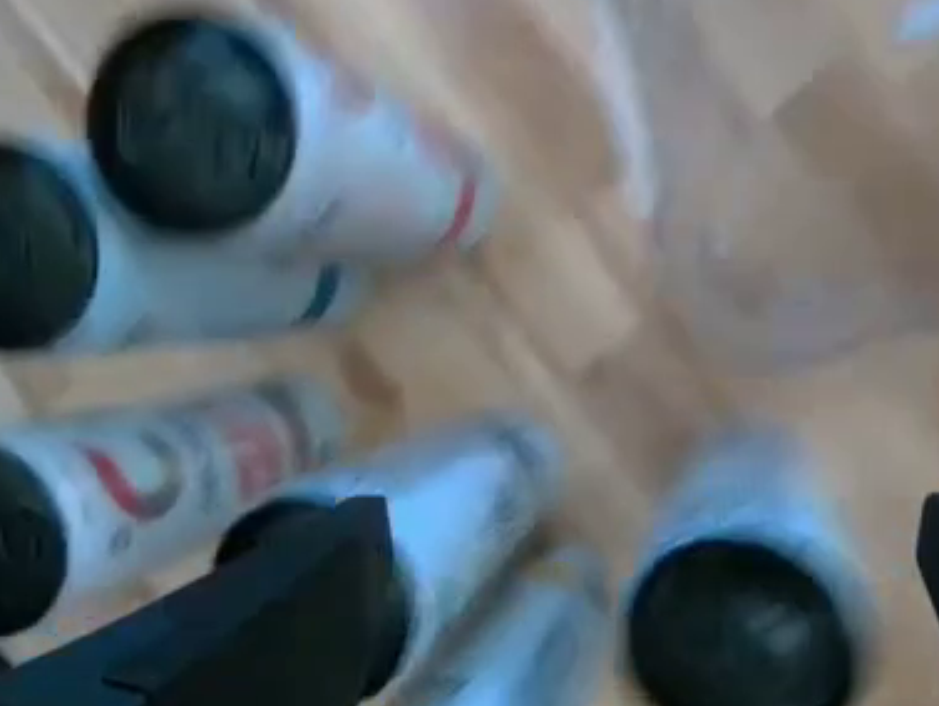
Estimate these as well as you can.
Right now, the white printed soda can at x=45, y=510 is 18.0 cm from the gripper tips.
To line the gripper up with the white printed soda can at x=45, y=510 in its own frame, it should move 15.1 cm to the left and 4.7 cm down.
